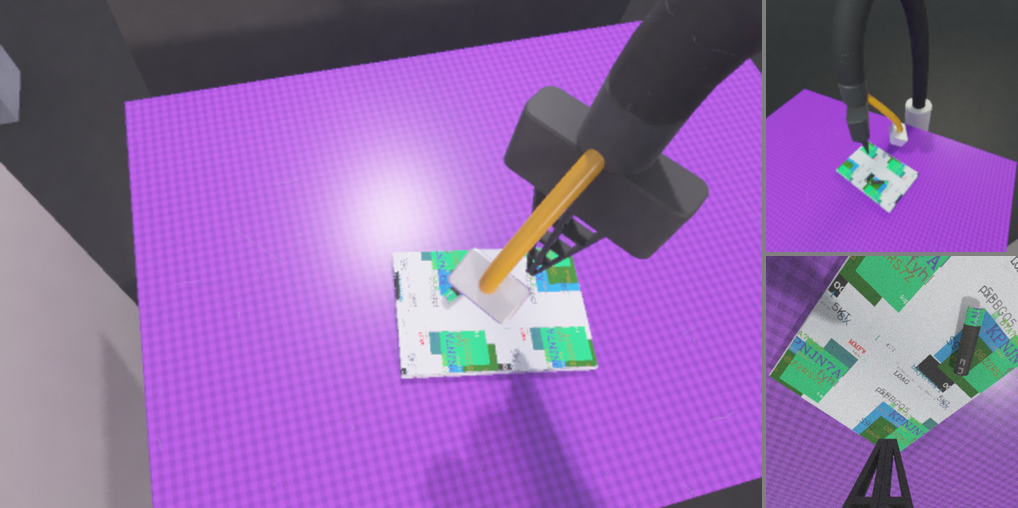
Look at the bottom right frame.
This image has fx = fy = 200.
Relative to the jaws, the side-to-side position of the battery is 4.5 centimeters to the right.
